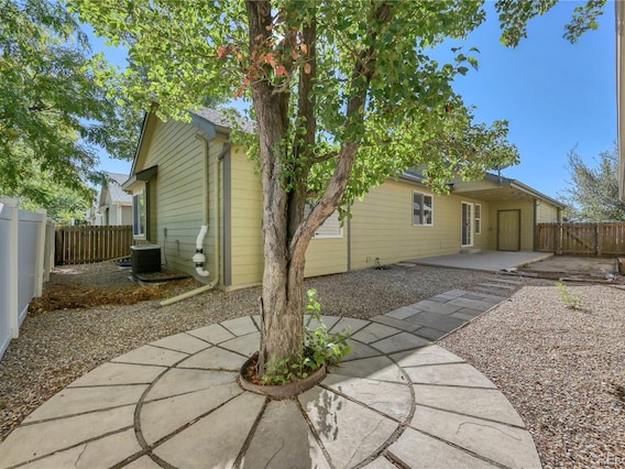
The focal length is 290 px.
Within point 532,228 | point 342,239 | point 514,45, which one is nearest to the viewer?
point 514,45

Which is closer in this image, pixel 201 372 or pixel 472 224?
pixel 201 372

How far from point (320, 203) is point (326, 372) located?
53.8 inches

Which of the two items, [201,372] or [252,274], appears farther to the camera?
[252,274]

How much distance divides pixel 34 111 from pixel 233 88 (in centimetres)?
705

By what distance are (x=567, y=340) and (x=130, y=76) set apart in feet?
16.7

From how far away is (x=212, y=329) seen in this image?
11.1 ft

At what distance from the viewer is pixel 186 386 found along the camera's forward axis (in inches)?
85.0

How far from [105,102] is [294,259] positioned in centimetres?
769

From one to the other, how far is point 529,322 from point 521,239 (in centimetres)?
1183

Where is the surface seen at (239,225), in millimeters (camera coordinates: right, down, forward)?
(-1356, -176, 5421)

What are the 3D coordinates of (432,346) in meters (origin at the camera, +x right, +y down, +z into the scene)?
(1.19, 1.10, 2.83)

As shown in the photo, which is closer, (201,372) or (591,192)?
(201,372)

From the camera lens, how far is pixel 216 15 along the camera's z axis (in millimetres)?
2926

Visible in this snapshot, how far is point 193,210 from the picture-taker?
644 centimetres

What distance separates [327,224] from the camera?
7.03 metres

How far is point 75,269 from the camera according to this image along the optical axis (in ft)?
28.3

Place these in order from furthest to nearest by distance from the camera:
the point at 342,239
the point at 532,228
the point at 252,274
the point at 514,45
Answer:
the point at 532,228 > the point at 342,239 > the point at 252,274 > the point at 514,45

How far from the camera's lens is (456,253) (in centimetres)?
1181

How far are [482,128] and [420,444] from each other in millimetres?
3495

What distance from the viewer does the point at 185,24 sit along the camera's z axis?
2.98 meters

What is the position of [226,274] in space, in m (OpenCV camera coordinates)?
(-1.59, 0.74, 5.38)

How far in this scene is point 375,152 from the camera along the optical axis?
2.75 m
